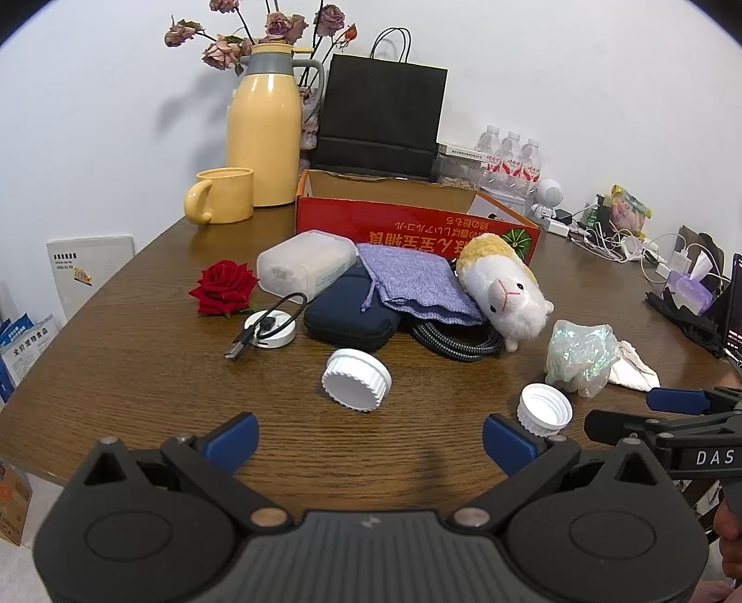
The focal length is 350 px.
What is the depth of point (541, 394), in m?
0.22
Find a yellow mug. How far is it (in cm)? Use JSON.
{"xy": [220, 197], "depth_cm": 44.8}
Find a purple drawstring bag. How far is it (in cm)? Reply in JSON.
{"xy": [413, 281], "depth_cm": 28.4}
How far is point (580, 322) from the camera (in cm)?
36.6
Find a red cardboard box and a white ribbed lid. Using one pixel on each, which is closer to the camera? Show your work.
Red cardboard box: pixel (423, 216), depth ≈ 39.0 cm
White ribbed lid: pixel (354, 380), depth ≈ 18.9 cm
Depths: 18.9 < 39.0
Answer: white ribbed lid
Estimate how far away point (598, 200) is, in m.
0.82
